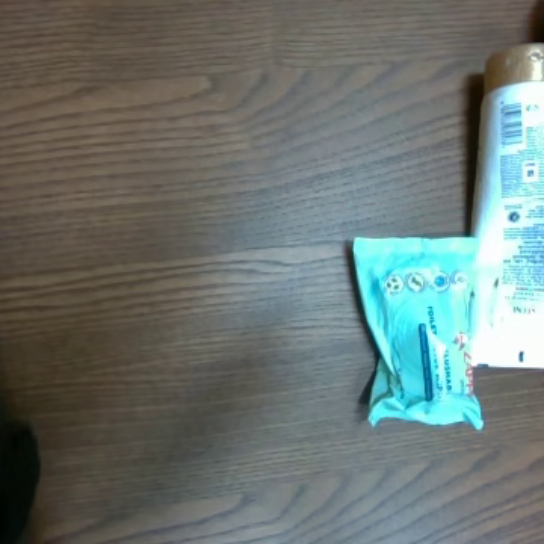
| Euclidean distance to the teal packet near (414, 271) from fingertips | 249 millimetres |
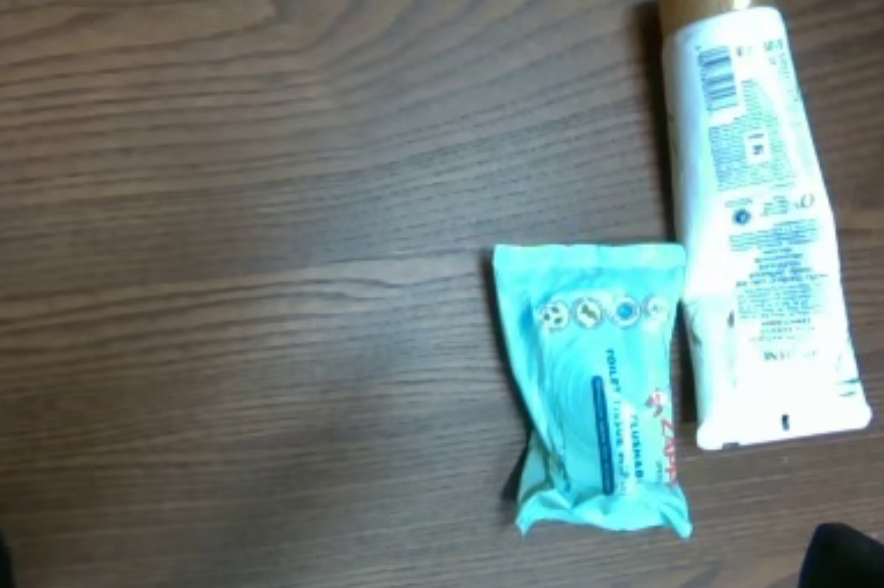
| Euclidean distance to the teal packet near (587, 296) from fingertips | 246 millimetres |
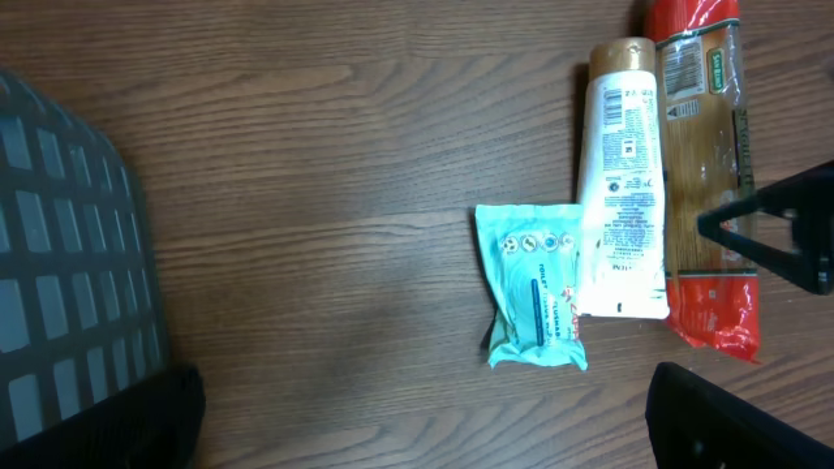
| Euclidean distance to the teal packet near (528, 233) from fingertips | 246 millimetres |
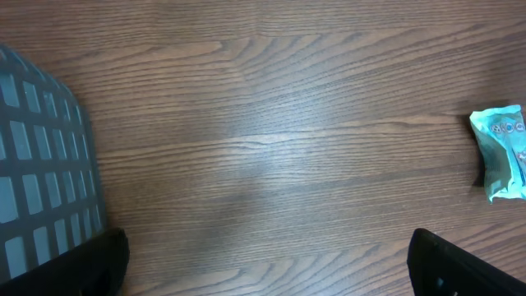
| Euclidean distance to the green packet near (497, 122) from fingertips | 410 millimetres |
